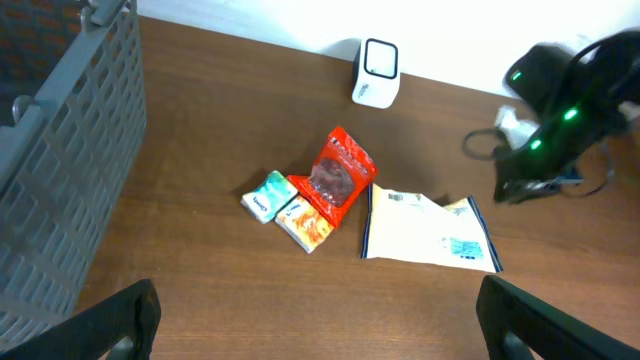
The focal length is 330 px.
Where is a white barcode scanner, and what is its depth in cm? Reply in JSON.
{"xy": [376, 70], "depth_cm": 65.4}
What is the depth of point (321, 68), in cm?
71.2
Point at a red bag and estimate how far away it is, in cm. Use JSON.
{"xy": [343, 170], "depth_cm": 54.4}
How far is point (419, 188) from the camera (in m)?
0.615
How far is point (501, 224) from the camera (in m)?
0.622
